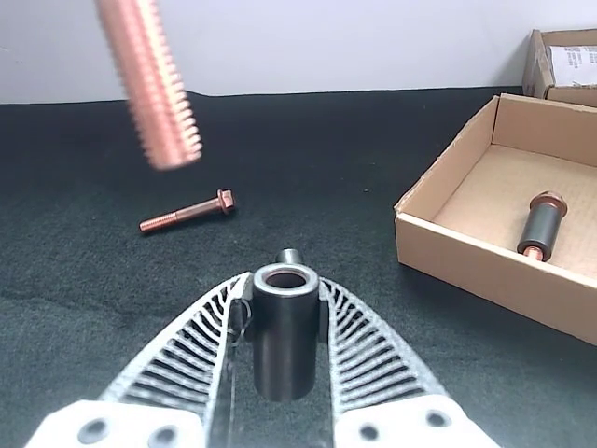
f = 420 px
the point at (443, 20) depth from viewpoint (mm): 380
the dark sleeve seen at (286, 327) camera distance (mm): 121
the point at (491, 97) depth (from camera) (mm): 398
the point at (30, 400) depth (mm): 250
the point at (432, 35) z distance from camera (mm): 392
the point at (21, 393) range from camera (mm): 255
